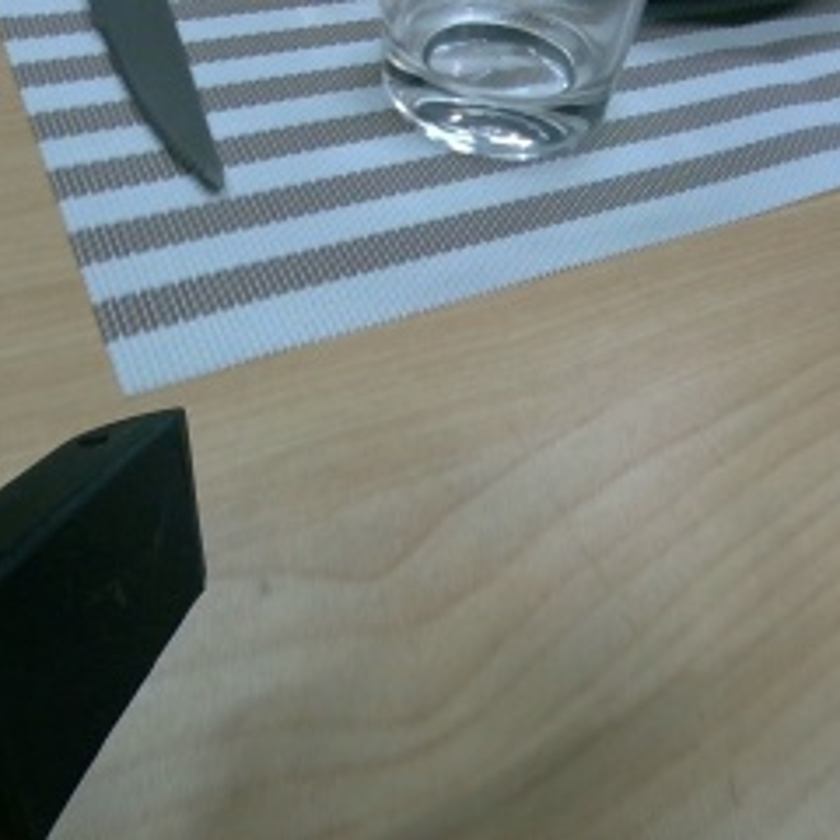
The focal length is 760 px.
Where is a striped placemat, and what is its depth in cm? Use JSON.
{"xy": [362, 229], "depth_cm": 18.0}
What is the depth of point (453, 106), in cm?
20.2
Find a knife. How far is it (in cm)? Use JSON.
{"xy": [187, 145], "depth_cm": 18.4}
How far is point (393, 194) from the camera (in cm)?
18.9
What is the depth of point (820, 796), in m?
0.121
